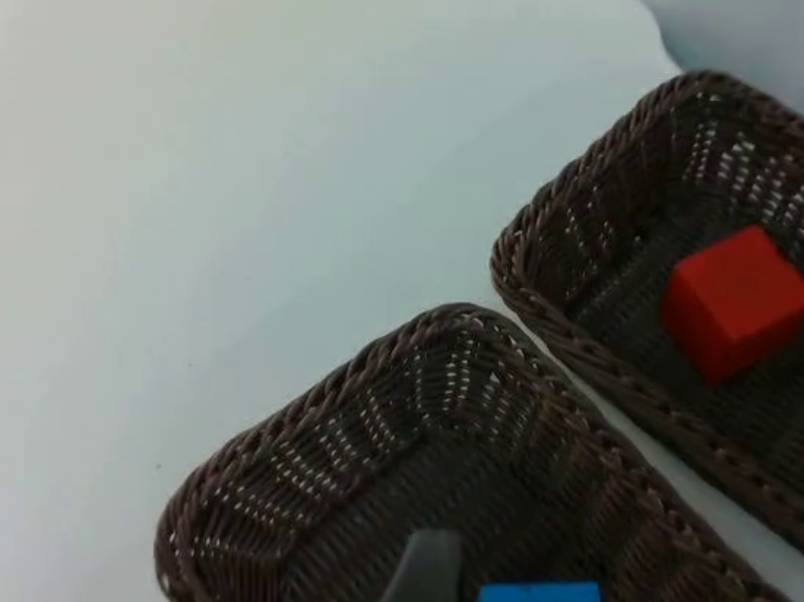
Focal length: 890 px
Is the red cube's width under 5 cm?
No
What's the distance to the red cube from the camera position?
Roughly 42.3 cm
